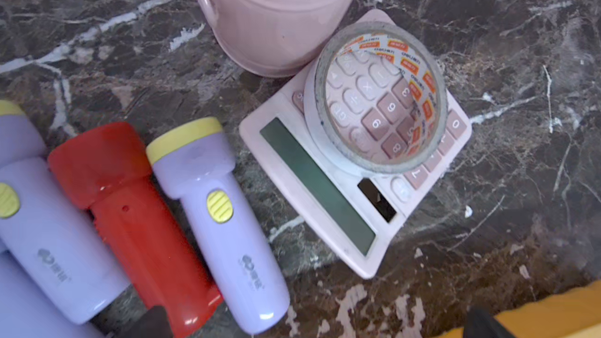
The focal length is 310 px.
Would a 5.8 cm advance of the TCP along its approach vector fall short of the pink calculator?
yes
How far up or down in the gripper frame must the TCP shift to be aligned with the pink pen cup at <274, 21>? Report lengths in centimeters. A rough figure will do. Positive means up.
7
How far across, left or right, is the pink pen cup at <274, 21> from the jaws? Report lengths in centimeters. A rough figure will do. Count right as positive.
-2
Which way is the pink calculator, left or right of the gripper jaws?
right
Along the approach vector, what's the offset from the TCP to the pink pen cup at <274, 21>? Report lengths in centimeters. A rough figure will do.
9
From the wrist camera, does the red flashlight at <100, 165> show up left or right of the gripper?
left
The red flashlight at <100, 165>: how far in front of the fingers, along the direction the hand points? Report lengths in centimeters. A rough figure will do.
8
